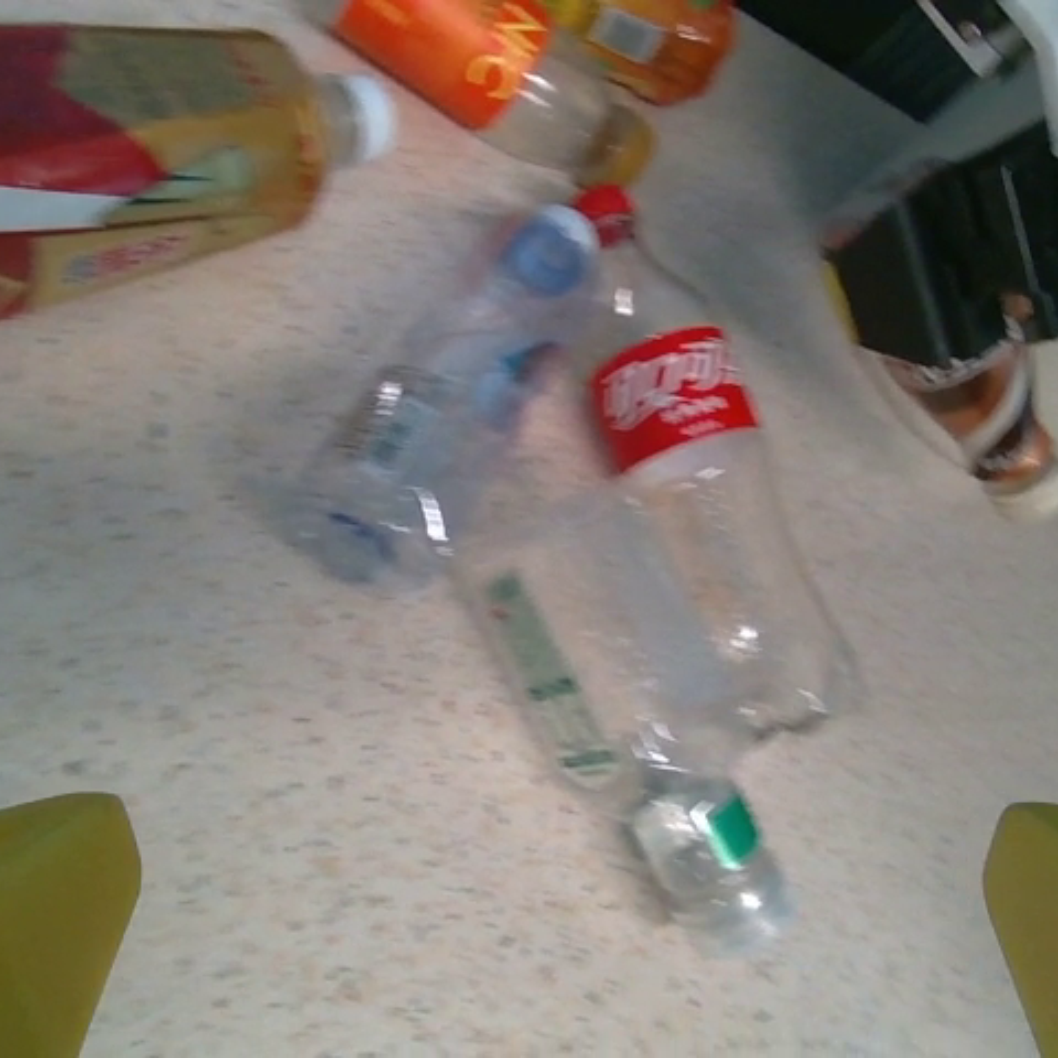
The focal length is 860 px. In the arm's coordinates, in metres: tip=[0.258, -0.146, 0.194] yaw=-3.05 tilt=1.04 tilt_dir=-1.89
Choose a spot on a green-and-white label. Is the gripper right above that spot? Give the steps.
Green-and-white label: at (563, 715)
Spot straight below the gripper: (183, 891)
Gap right in the picture ~ 0.104 m
Gap up in the picture ~ 0.058 m
Picture right, in the arm's axes = (cos(yaw), sin(yaw)) = (cos(-3.05), sin(-3.05)) = (-0.996, -0.091)
Picture up, in the arm's axes = (-sin(yaw), cos(yaw)) = (0.091, -0.996)
Move = gap right * picture right + gap up * picture up = 0.104 * (-0.996, -0.091) + 0.058 * (0.091, -0.996) = (-0.098, -0.067) m
Target = tip + move = (0.258, -0.146) + (-0.098, -0.067) = (0.160, -0.213) m
Distance to move = sqrt((-0.098)**2 + (-0.067)**2) = 0.119 m
Lined up (within 0.02 m)? 0.119 >= 0.02, so no
